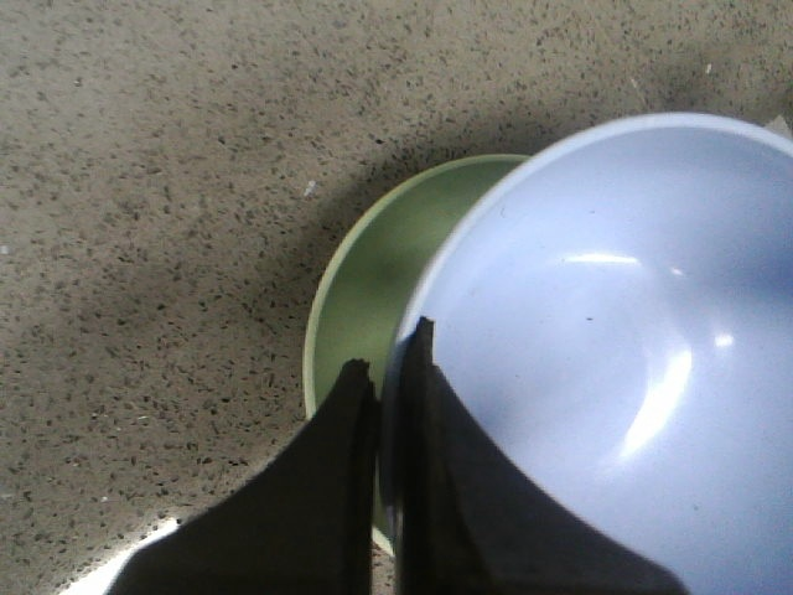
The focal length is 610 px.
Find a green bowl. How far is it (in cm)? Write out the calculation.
Pixel: (373, 273)
Edge pixels: (305, 406), (459, 160)
Size in the image = sqrt((459 - 305)^2 + (406 - 160)^2) = 290 px
True size: about 8.8 cm
Distance from the camera = focal length * true size / size in the image = 610 * 8.8 / 290 = 18.5 cm
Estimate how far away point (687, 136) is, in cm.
13.9
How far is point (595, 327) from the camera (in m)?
0.179
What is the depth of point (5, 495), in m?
0.199
